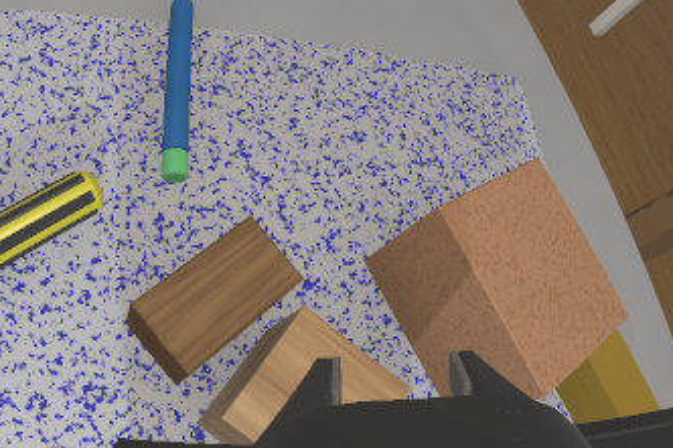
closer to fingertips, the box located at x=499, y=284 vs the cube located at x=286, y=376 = The cube
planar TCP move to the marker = Left: 9.0 cm; up: 8.3 cm
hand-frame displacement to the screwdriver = Left: 13.7 cm; up: 2.8 cm; forward: 4.4 cm
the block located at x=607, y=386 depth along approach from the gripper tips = 10.1 cm
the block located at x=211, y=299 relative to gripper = Left: 6.0 cm; up: 0.6 cm; forward: 4.5 cm
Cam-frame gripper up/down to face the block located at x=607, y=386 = Down
